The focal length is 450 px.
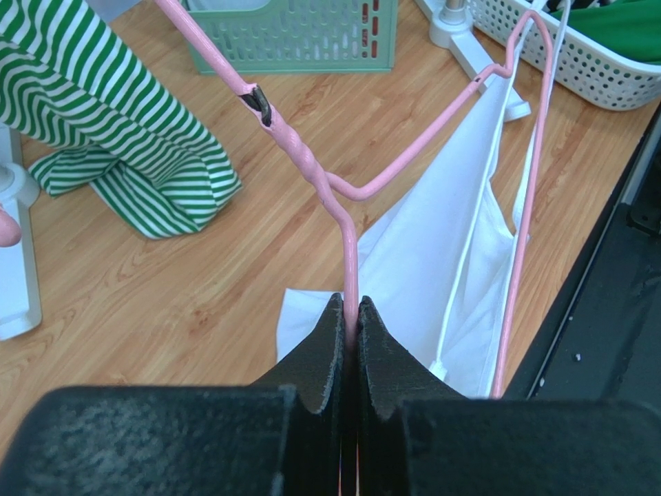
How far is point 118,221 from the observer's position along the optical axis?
1.643 ft

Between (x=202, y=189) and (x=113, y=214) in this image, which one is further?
(x=113, y=214)

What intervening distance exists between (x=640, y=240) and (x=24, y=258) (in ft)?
2.081

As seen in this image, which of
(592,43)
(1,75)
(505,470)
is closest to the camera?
(505,470)

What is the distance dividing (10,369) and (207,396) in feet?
1.639

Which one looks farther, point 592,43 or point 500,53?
point 500,53

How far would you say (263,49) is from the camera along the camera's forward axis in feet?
1.864

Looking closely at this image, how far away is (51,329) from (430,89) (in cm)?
50.7

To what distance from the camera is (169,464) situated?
3.1 cm

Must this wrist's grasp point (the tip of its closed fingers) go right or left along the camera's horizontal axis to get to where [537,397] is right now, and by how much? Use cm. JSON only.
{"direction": "right", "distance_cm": 17.7}

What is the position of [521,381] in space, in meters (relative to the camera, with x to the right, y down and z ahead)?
(0.175, 0.122, 0.397)

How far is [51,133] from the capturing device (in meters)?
0.388

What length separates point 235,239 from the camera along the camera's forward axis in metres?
0.482

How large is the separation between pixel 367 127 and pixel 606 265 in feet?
1.011

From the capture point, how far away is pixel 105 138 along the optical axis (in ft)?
1.234

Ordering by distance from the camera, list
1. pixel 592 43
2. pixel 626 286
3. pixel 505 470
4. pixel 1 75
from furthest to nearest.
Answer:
pixel 592 43 > pixel 626 286 > pixel 1 75 > pixel 505 470

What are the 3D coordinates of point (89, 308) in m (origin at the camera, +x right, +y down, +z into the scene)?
(-0.238, 0.061, 0.453)

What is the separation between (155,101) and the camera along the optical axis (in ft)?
1.215

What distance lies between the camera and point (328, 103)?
1.864 ft

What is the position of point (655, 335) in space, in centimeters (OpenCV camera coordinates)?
(30.8, 8.3, 40.3)

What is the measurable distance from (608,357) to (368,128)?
35.7 centimetres

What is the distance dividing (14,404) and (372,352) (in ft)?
1.471

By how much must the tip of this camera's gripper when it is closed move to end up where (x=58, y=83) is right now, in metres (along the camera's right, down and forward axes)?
(-0.200, -0.137, 0.177)

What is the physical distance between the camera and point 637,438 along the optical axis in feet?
0.101

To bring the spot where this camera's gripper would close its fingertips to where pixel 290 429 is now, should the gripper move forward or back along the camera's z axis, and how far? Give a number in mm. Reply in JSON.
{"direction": "back", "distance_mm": 112}

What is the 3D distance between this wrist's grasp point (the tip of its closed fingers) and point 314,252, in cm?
32.1
